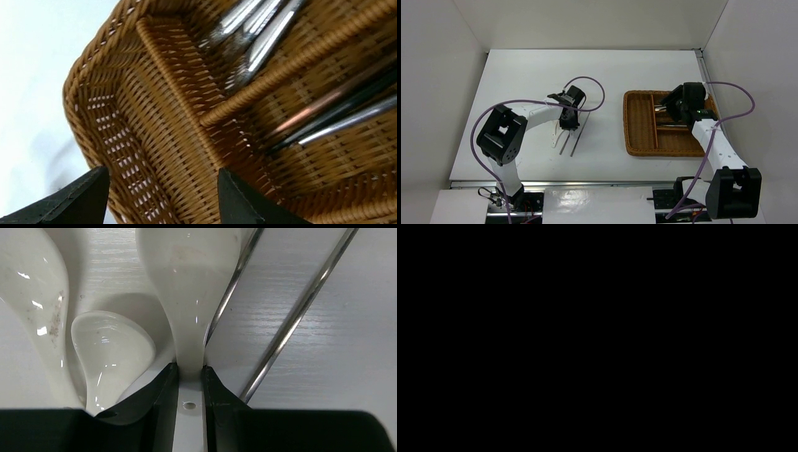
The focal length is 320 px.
How far does the brown wicker tray seen at (151,151) sit from the gripper fingertips?
166 millimeters
